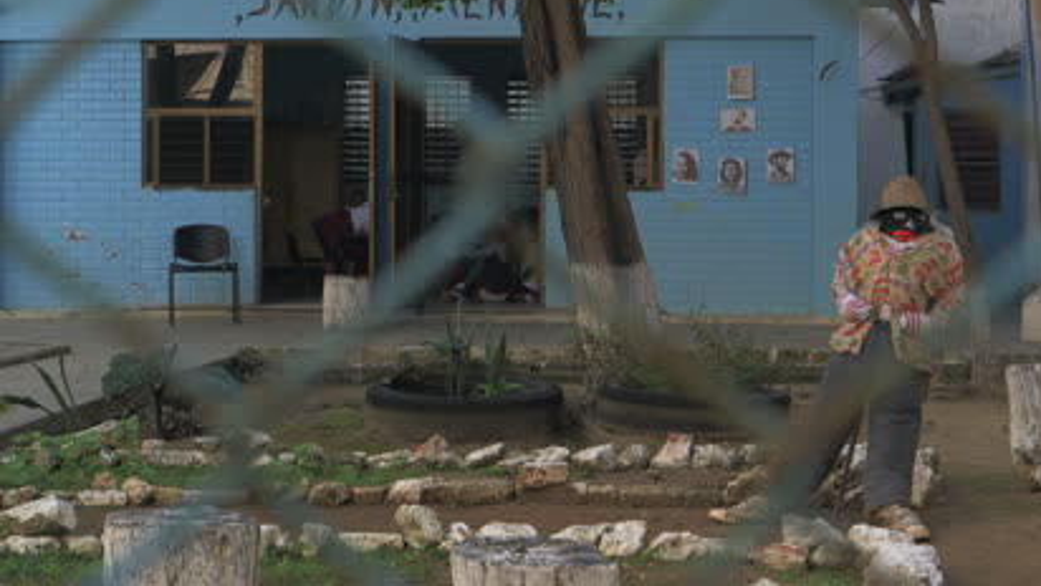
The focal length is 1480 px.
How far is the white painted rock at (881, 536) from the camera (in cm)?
494.1
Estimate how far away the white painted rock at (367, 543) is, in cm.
500.4
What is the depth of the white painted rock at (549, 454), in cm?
673.8
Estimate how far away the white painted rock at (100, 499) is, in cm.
580.5
